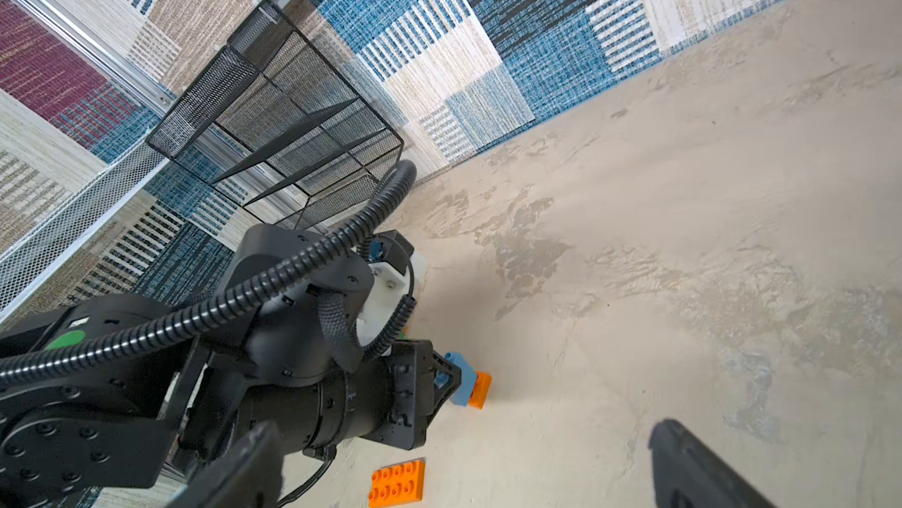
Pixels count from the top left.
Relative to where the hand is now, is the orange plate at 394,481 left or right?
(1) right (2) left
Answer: (2) left
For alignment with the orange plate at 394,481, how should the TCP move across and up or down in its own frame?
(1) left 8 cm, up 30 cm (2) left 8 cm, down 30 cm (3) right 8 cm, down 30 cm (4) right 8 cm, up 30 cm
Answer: (2) left 8 cm, down 30 cm
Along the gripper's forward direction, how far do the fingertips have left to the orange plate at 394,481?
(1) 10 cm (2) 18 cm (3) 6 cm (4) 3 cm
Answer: (2) 18 cm
